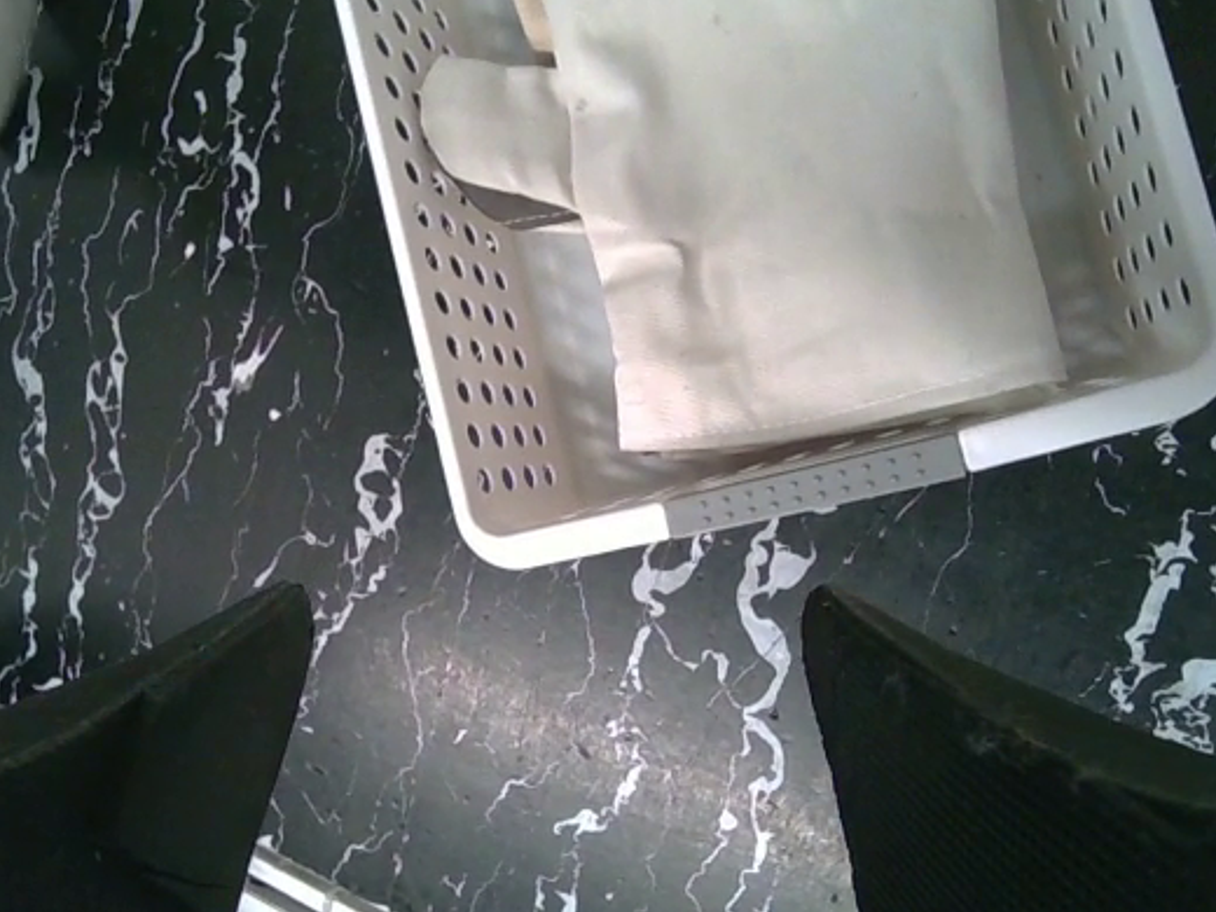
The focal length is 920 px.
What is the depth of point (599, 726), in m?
0.359
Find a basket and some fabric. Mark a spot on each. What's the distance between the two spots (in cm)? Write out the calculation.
Basket: pixel (506, 302), depth ~ 33.6 cm
Fabric: pixel (770, 104), depth ~ 27.5 cm
Difference in the image plane ~ 9.7 cm
Depth difference = 33.6 - 27.5 = 6.1 cm
Total distance = sqrt(difference in the image plane**2 + depth difference**2) = sqrt(9.7**2 + 6.1**2) = 11.5 cm
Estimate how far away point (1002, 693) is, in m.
0.096
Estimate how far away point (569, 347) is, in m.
0.351
